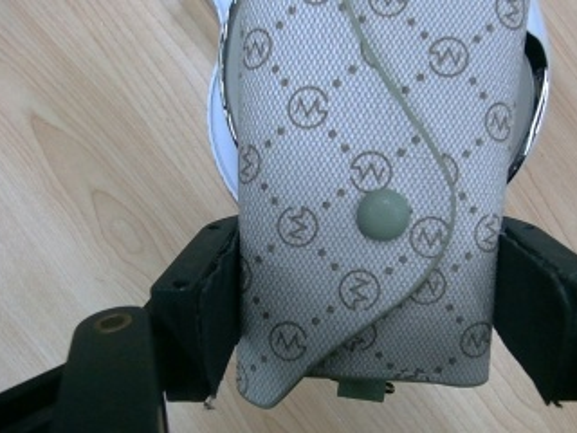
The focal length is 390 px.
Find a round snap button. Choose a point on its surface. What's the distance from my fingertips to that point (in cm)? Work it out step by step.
Where the fingertips would meet: pixel (363, 239), depth ≈ 11.2 cm
Round snap button: pixel (383, 215), depth ≈ 7.7 cm
Forward = object depth − fingertip depth = 7.7 − 11.2 = -3.5 cm
Right of the fingertips ≈ 0.1 cm
Down from the fingertips ≈ -0.7 cm
Straight-line distance = √(forward² + right² + down²) = √((-3.5)² + 0.1² + (-0.7)²) = 3.6 cm
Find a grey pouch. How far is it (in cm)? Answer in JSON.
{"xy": [375, 181], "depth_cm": 7.8}
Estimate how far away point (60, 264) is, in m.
0.222
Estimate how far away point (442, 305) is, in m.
0.082
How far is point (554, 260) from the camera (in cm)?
7.3
